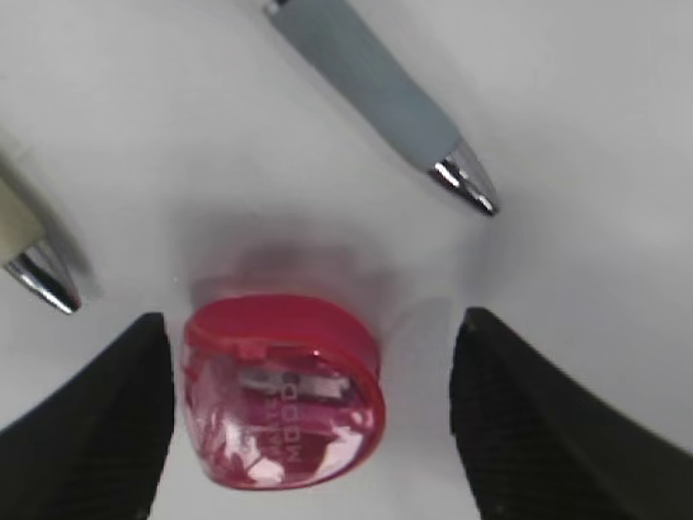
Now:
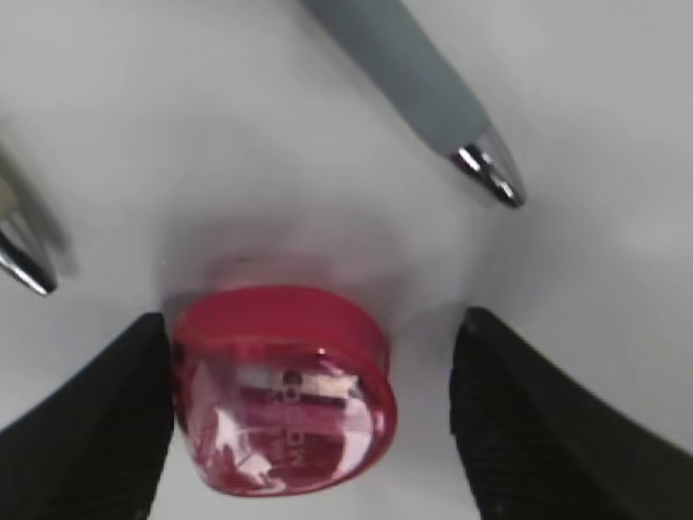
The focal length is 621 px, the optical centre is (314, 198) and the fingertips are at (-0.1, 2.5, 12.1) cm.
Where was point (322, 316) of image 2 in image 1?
[316, 321]
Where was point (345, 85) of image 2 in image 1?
[329, 110]
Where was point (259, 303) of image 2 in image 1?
[259, 310]
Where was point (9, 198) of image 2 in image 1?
[36, 228]
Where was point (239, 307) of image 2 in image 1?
[241, 313]
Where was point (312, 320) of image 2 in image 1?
[307, 325]
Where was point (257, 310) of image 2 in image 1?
[256, 316]
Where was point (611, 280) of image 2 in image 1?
[588, 279]
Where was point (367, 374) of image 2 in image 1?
[357, 375]
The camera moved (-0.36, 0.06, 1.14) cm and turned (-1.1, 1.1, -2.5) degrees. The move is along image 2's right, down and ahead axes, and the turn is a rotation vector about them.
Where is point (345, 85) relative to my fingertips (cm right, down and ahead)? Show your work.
Same point in image 1: (329, 110)
Lens distortion: small
Corrected for the turn = (329, 110) rotated by (1.1, -1.1, 2.5) degrees = (321, 98)
Disparity in x = 321 - 345 = -24 px
Pixels from centre = 321 - 314 = 7 px
Depth = (focal length * move right - pixels from centre * move ahead) / disparity = (621 * (-0.36) - 7 * 1.14) / (-24) = (-223.56 - 7.98) / (-24) = -231.54 / (-24) = 9.6 cm
Right of the camera = (x - centre x) * depth / focal length = (345 - 314) * 9.6 / 621 = 0.5 cm
Down from the camera = (y - centre y) * depth / focal length = (85 - 198) * 9.6 / 621 = -1.7 cm
Offset = (right, down, depth) - fingertips = (0.5, -1.7, 9.6) - (-0.1, 2.5, 12.1) = (0.6, -4.2, -2.5) cm
Between the fingers? no
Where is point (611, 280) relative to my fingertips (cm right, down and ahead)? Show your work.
Same point in image 1: (588, 279)
Lens distortion: small
Corrected for the turn = (588, 279) rotated by (1.1, -1.1, 2.5) degrees = (570, 278)
Disparity in x = 570 - 611 = -41 px
Pixels from centre = 570 - 314 = 256 px
Depth = (focal length * move right - pixels from centre * move ahead) / disparity = (621 * (-0.36) - 256 * 1.14) / (-41) = (-223.56 - 291.84) / (-41) = -515.4 / (-41) = 12.6 cm
Right of the camera = (x - centre x) * depth / focal length = (611 - 314) * 12.6 / 621 = 6.0 cm
Down from the camera = (y - centre y) * depth / focal length = (280 - 198) * 12.6 / 621 = 1.7 cm
Offset = (right, down, depth) - fingertips = (6.0, 1.7, 12.6) - (-0.1, 2.5, 12.1) = (6.1, -0.8, 0.5) cm
Between the fingers? no
